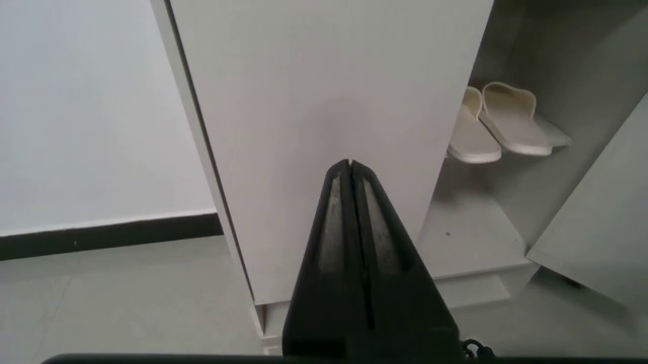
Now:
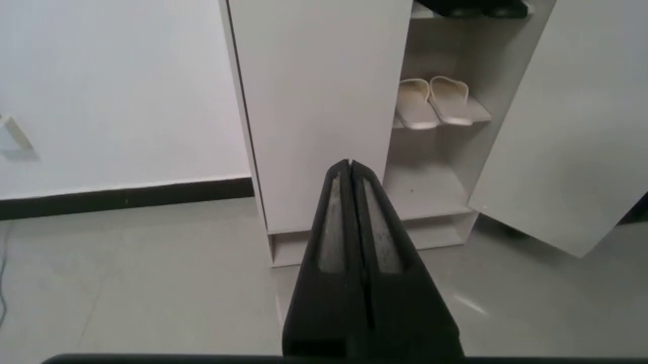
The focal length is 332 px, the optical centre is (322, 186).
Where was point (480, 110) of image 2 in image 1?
[553, 131]
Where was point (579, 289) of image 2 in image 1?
out of view
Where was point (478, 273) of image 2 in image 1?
[536, 344]
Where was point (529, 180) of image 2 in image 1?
[634, 235]
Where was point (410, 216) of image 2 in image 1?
[450, 271]
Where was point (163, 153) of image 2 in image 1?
[116, 184]
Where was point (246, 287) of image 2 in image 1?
out of view
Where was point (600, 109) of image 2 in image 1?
out of view
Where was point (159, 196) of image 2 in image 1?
[117, 236]
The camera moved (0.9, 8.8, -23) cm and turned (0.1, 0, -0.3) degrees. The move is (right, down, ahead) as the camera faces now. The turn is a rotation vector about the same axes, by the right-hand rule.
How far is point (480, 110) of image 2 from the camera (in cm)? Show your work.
In image 1: (553, 131)
Lens distortion: small
Without the rotation = (553, 131) rotated by (-0.1, 0, 0.3) degrees = (553, 133)
Shift in x = 553 - 480 = 73 px
Pixels from centre = 553 - 322 = 231 px
Depth = (focal length × move right - pixels from centre × move ahead) / shift = (332 × 0.9 - 231 × (-23)) / 73 = (298.8 - (-5313)) / 73 = 5611.8 / 73 = 76.9 cm
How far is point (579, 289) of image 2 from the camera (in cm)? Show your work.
In image 1: out of view, so can't triangulate
Depth ≈ 86.1 cm
